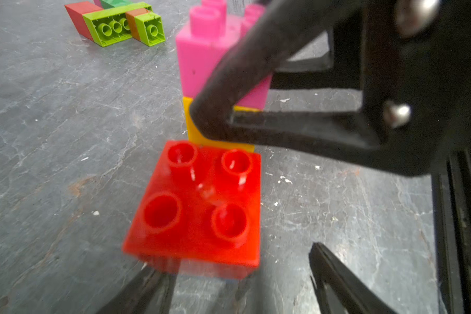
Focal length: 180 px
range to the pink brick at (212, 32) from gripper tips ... 9.7 centimeters.
